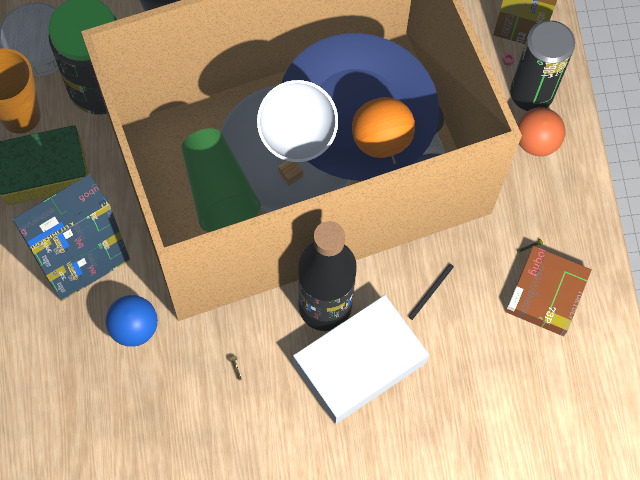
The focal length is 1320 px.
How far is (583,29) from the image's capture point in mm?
2557

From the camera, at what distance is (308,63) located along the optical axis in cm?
143.4

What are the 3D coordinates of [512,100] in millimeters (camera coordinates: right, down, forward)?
(230, -167, 1570)

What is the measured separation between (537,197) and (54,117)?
0.575 meters

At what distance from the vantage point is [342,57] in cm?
144.3

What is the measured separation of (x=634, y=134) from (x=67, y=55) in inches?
53.90

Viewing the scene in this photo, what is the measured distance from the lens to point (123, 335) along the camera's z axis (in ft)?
4.653

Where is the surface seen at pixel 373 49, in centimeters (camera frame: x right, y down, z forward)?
(5.9, -21.0, 144.7)

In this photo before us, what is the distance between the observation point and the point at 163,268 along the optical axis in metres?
1.297

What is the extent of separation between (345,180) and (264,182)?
97 millimetres

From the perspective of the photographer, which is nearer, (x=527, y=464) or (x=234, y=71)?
(x=527, y=464)

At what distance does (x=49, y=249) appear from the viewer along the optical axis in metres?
1.337

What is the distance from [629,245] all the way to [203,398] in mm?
1200

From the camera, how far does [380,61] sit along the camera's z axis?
4.742 feet

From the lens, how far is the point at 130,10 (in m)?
1.604

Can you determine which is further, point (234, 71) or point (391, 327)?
point (234, 71)
